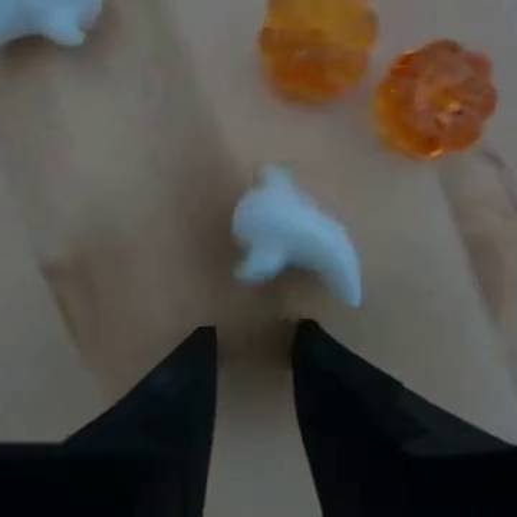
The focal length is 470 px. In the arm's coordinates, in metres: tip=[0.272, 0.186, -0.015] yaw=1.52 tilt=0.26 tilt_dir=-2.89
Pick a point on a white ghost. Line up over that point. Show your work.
White ghost: at (287, 236)
Going straight down, the gripper lands at: (254, 341)
Gap right in the image ≈ 0.006 m
Gap up in the image ≈ 0.025 m
Image right, in the arm's axes = (cos(yaw), sin(yaw)) = (cos(1.52), sin(1.52)) = (0.051, 0.999)
Image up, in the arm's axes = (-sin(yaw), cos(yaw)) = (-0.999, 0.051)
Move = gap right · image right + gap up · image up = 0.006 · (0.051, 0.999) + 0.025 · (-0.999, 0.051) = (-0.025, 0.007) m
New position = tip + move = (0.272, 0.186) + (-0.025, 0.007) = (0.247, 0.193) m
Length of the move = √((-0.025)² + 0.007²) = 0.026 m
Lined up before the move (within 0.02 m)? 0.026 ≥ 0.02, so no
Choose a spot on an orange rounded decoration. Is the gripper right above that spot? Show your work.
Orange rounded decoration: at (434, 94)
Going straight down, the gripper lands at: (254, 341)
Gap right in the image ≈ 0.033 m
Gap up in the image ≈ 0.053 m
Image right, in the arm's axes = (cos(yaw), sin(yaw)) = (cos(1.52), sin(1.52)) = (0.051, 0.999)
Image up, in the arm's axes = (-sin(yaw), cos(yaw)) = (-0.999, 0.051)
Move = gap right · image right + gap up · image up = 0.033 · (0.051, 0.999) + 0.053 · (-0.999, 0.051) = (-0.051, 0.036) m
New position = tip + move = (0.272, 0.186) + (-0.051, 0.036) = (0.221, 0.222) m
Length of the move = √((-0.051)² + 0.036²) = 0.062 m
Lined up (within 0.02 m)? 0.062 ≥ 0.02, so no
